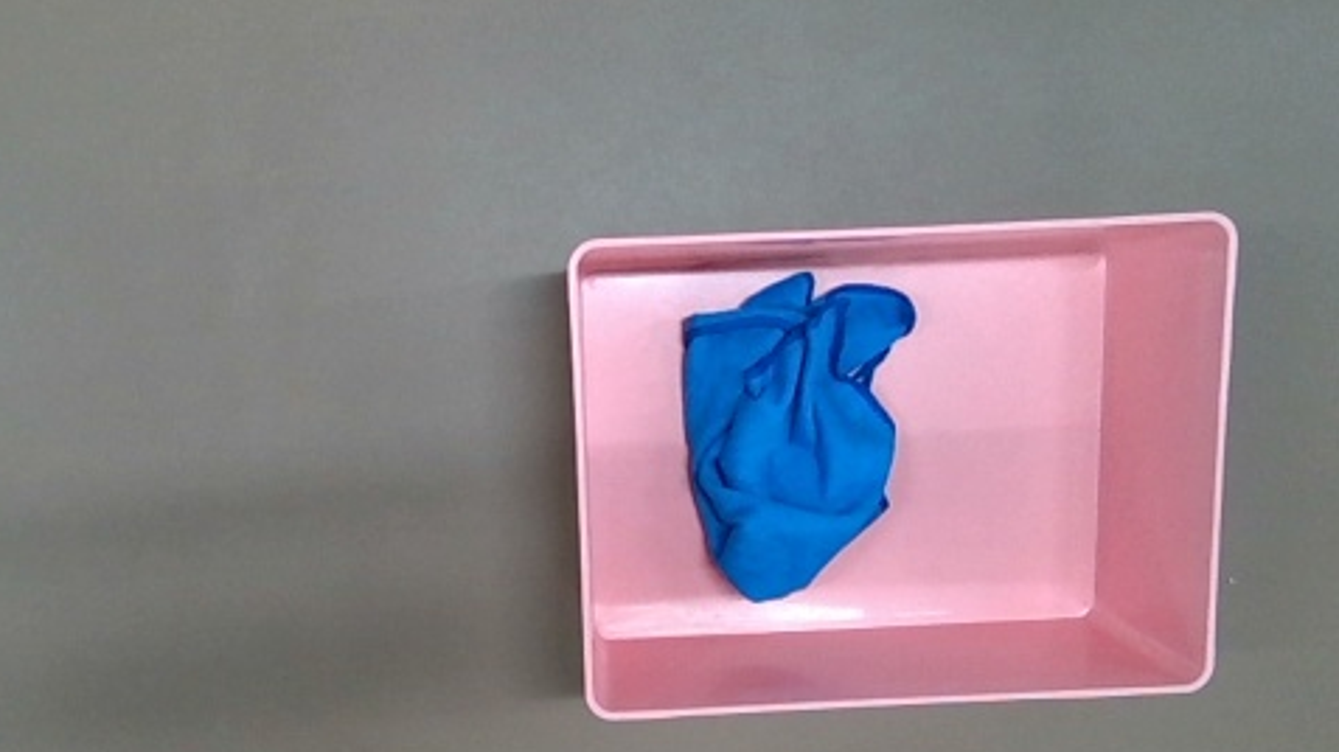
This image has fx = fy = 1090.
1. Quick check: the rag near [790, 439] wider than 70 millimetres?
Yes
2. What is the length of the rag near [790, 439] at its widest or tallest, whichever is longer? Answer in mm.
187 millimetres end to end.
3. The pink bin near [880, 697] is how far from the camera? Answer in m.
Around 0.564 metres.
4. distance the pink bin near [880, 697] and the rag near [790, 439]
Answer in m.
I'd say 0.146 metres.
